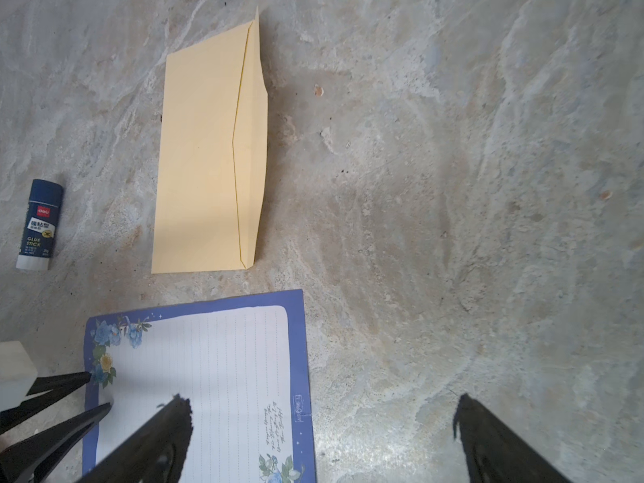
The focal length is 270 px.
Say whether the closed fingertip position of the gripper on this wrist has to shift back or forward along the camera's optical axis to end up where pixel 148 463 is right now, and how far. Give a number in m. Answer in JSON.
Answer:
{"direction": "back", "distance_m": 0.024}

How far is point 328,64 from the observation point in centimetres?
23.3

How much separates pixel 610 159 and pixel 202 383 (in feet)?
1.03

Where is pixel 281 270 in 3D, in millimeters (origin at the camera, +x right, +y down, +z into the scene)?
(-33, 23, 216)

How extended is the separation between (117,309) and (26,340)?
161mm

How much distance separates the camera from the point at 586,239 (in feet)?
0.50

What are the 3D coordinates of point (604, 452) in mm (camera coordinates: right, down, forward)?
(148, 102, 134)

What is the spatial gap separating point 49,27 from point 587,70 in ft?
2.06

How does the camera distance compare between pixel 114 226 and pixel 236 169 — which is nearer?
pixel 236 169

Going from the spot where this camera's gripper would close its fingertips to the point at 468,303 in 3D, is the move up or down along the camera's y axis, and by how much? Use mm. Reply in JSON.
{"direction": "up", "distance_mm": 20}

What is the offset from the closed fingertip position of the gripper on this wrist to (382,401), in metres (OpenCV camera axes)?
(0.042, 0.043, 0.083)

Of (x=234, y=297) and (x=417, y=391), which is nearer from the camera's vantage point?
(x=417, y=391)

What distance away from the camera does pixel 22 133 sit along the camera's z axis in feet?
1.29

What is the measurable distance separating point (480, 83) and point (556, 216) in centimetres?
9.5

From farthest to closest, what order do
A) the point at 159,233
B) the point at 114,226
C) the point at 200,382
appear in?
the point at 114,226 → the point at 159,233 → the point at 200,382

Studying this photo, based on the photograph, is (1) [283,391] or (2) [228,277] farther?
(2) [228,277]

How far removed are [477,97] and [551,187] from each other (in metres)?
0.07

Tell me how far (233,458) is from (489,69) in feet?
1.06

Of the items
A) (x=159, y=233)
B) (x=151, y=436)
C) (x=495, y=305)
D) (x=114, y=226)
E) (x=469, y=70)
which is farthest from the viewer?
(x=114, y=226)

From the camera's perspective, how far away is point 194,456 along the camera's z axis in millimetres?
214

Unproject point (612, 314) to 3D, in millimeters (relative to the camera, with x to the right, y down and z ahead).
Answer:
(157, 37, 144)

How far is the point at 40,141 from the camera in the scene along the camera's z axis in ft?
1.22

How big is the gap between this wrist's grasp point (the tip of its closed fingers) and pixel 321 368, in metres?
0.10

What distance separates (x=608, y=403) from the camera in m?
0.14

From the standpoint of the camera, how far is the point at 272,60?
0.836ft

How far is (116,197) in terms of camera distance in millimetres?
300

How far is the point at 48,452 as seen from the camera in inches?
7.61
